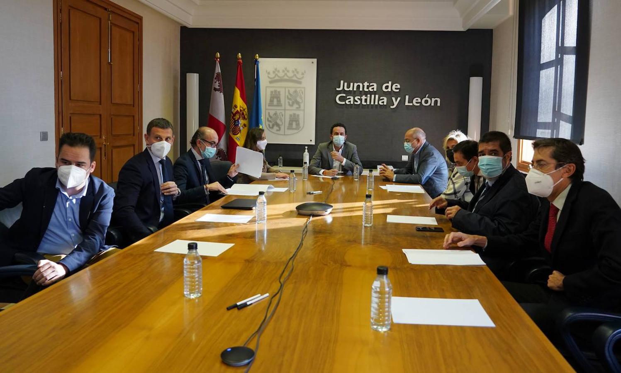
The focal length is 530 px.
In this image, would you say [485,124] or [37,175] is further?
[485,124]

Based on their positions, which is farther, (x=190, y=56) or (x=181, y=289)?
(x=190, y=56)

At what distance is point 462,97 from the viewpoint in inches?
309

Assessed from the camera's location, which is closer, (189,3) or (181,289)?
(181,289)

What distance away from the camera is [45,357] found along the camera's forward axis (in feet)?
4.29

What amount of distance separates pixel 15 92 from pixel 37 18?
0.76m

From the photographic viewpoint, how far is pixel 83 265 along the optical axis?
2703 millimetres

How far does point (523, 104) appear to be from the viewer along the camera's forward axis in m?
5.75

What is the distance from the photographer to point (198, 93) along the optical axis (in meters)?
8.16

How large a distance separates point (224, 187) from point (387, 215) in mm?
2124

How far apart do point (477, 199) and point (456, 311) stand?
1919 mm

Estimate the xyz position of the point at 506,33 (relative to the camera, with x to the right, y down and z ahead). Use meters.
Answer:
(2.59, -2.02, 7.01)

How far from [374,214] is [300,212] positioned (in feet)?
1.63

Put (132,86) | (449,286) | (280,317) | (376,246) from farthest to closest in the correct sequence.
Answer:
(132,86), (376,246), (449,286), (280,317)

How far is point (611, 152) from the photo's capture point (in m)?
3.92

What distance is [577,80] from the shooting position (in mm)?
4383

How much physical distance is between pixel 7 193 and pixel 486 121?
21.8ft

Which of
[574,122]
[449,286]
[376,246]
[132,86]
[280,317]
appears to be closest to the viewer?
[280,317]

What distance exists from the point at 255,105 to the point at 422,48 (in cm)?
259

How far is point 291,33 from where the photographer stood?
793 centimetres

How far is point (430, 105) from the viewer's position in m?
7.87

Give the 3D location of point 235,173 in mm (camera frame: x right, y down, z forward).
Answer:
(-697, -126, 4953)

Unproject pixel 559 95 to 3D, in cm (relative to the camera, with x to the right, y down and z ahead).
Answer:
(223, -81, 474)
